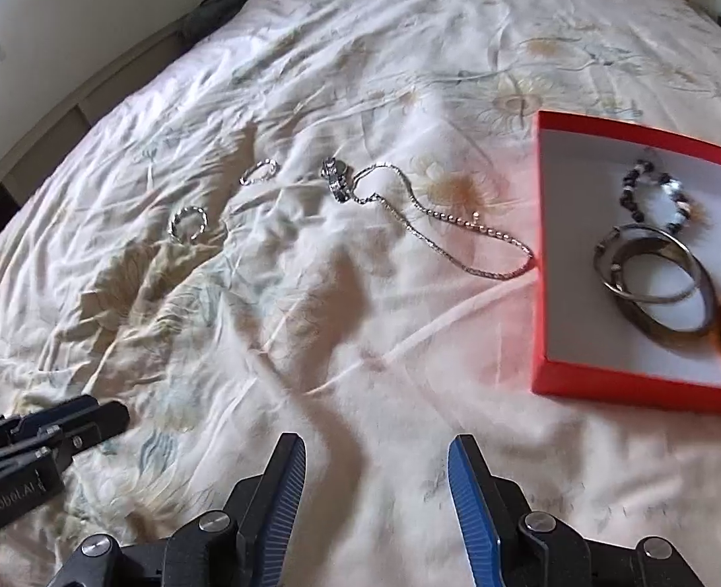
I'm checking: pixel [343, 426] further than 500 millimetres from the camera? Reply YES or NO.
NO
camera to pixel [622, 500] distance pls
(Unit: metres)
around 0.139 metres
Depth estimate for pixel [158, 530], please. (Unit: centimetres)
around 16.7 centimetres
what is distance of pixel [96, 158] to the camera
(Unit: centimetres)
around 59.9 centimetres
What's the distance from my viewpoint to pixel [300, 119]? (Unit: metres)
around 0.419 metres
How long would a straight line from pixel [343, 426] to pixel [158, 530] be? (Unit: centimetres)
around 11.7 centimetres
